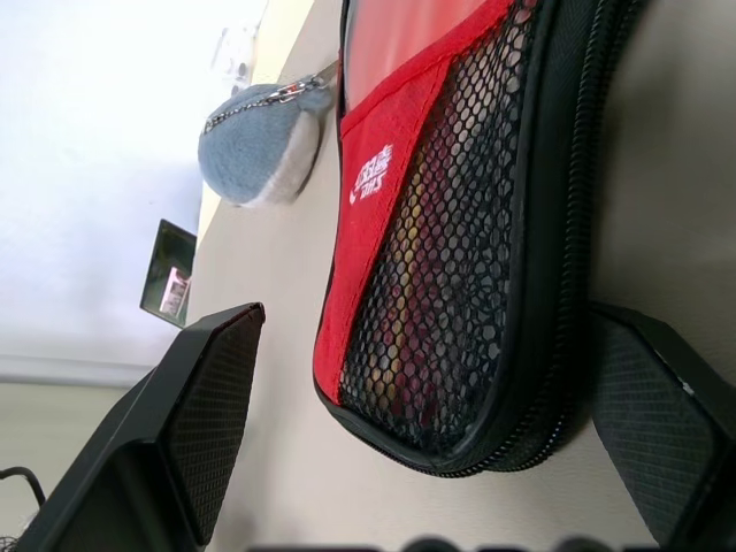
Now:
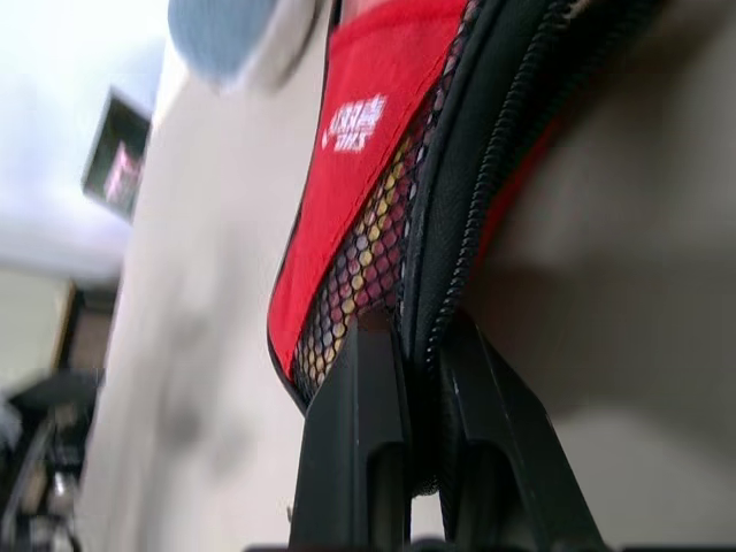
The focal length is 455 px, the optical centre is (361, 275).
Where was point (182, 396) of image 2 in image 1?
[238, 498]
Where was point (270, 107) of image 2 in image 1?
[293, 218]
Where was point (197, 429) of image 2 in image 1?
[253, 531]
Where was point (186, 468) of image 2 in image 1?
out of view
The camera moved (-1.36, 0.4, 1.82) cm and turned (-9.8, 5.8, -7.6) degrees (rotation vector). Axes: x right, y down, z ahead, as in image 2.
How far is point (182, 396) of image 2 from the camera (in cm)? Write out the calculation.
Match in image 1: (238, 498)
Lens distortion: small
Corrected for the turn = (238, 498) rotated by (9.8, -5.8, 7.6) degrees = (174, 394)
Disparity in x = 174 − 182 = -8 px, too small to triangulate
Depth by eye ≈ 30.6 cm
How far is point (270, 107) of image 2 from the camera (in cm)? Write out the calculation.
Match in image 1: (293, 218)
Lens distortion: small
Corrected for the turn = (293, 218) rotated by (9.8, -5.8, 7.6) degrees = (255, 122)
Disparity in x = 255 − 270 = -15 px
Pixels from centre = 255 − 361 = -106 px
Depth = (focal length × move right − pixels from centre × move ahead) / disparity = (455 × (-1.36) − (-106) × 1.82) / (-15) = (-618.8 − (-192.92)) / (-15) = -425.88 / (-15) = 28.4 cm
